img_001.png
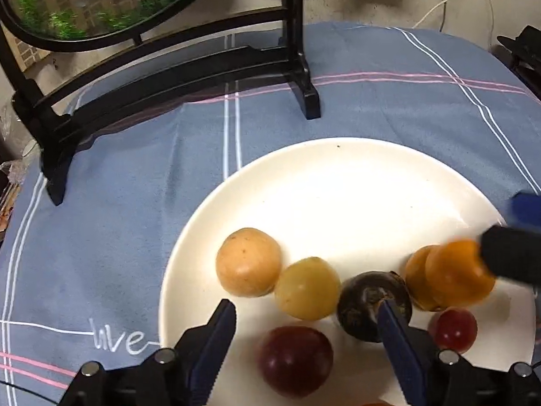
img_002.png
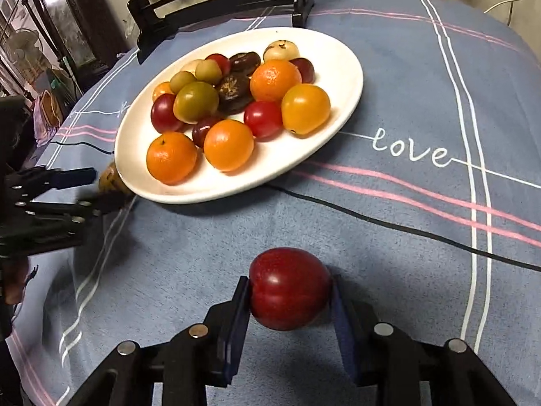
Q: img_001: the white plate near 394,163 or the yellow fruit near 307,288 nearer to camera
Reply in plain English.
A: It's the yellow fruit.
